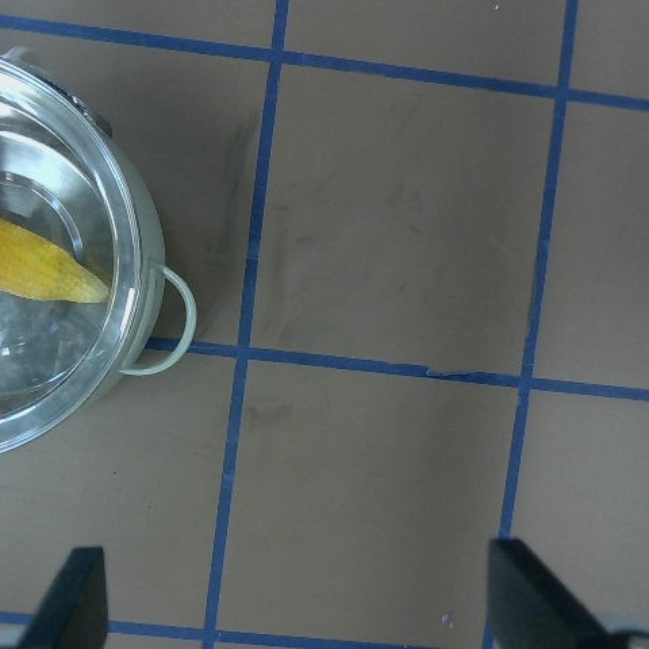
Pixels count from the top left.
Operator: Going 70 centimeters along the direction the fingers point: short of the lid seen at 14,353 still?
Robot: No
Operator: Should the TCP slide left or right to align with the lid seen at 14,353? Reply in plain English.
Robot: Aligning the TCP with the lid seen at 14,353 requires a shift to the left.
